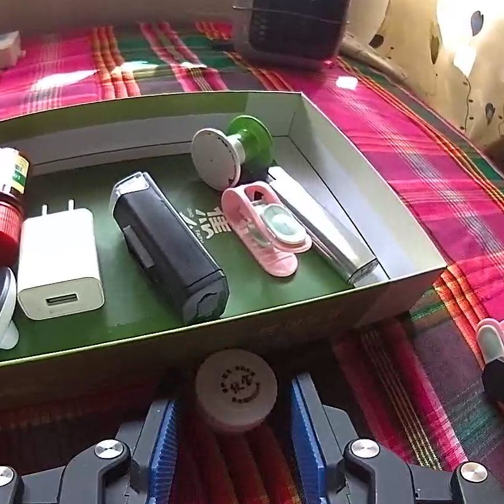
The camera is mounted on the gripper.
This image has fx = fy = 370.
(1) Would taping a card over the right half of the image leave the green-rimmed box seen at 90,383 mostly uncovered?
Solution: yes
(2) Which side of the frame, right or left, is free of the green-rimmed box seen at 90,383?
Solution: right
